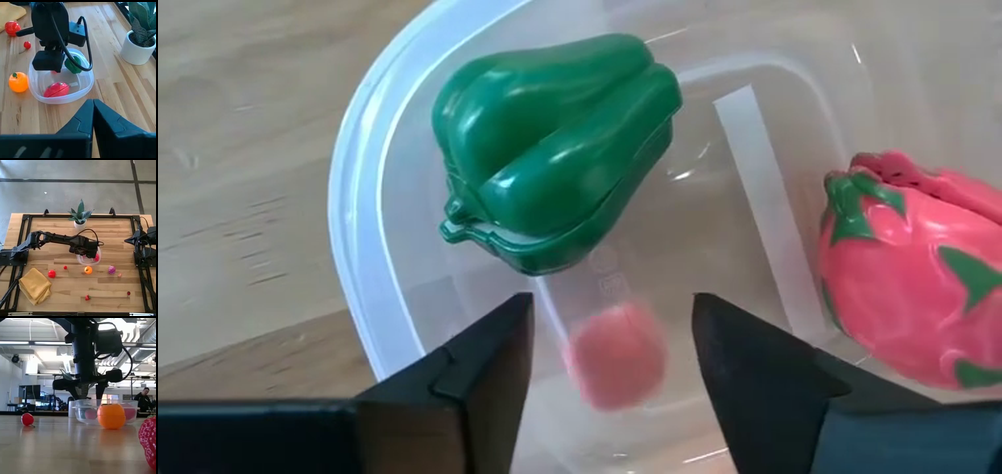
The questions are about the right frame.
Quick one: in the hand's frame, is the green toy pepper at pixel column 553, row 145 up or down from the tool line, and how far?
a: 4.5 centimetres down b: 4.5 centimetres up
b
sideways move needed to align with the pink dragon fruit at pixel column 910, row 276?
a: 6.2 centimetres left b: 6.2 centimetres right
b
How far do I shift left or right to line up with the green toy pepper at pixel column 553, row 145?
1.6 centimetres left.
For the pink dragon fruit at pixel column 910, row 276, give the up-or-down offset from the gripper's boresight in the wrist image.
1.6 centimetres up.
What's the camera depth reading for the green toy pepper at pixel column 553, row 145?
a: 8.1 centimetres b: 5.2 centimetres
a
